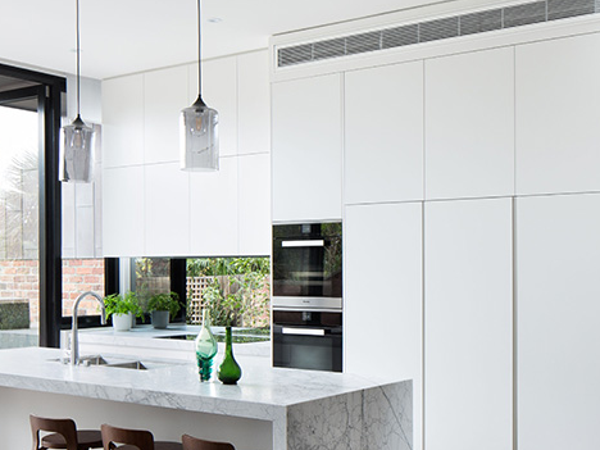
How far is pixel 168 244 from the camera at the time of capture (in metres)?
6.03

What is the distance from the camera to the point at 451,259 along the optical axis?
4.44 m

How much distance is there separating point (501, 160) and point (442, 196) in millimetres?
390

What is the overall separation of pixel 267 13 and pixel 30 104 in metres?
2.40

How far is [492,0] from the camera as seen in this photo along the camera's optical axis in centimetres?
440

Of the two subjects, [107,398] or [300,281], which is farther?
[300,281]

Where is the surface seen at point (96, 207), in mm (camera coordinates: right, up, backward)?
(-1577, 130, -6487)

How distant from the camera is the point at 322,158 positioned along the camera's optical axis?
500 cm

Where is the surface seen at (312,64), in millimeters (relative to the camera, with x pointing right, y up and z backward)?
(82, 977, -5088)

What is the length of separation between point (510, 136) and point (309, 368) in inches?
75.2

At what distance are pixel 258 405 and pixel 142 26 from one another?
9.88ft

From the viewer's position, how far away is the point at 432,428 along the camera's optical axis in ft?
14.6

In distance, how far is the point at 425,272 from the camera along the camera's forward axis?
4541mm

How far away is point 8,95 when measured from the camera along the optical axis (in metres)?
6.32

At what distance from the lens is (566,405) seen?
13.0ft

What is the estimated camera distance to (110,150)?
6.46 m

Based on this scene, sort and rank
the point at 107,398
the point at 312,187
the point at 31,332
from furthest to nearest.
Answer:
the point at 31,332 > the point at 312,187 > the point at 107,398

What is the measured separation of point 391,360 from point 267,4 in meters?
2.14

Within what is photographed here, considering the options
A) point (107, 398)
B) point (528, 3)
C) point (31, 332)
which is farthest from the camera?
point (31, 332)

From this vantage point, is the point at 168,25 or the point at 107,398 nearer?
the point at 107,398

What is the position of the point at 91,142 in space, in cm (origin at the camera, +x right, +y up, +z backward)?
(-95, 37, -386)

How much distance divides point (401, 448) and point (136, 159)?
141 inches
